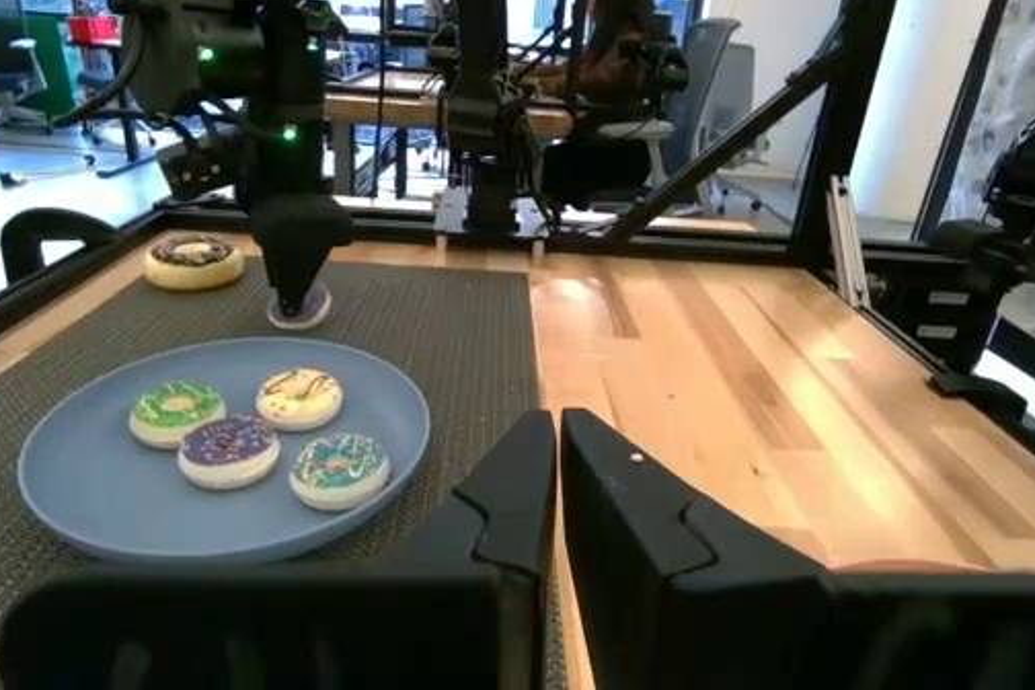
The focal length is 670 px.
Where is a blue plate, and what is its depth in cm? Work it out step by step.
Position in the image: (111, 495)
Edges: (23, 450), (424, 450)
Apparent size = 424 - 23 = 401 px
Physical size ≈ 20.1 cm
Distance = focal length × physical size / apparent size = 670 × 20.1 / 401 = 33.6 cm
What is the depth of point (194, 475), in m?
0.34
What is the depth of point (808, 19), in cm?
384.4
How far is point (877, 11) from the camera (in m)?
0.71
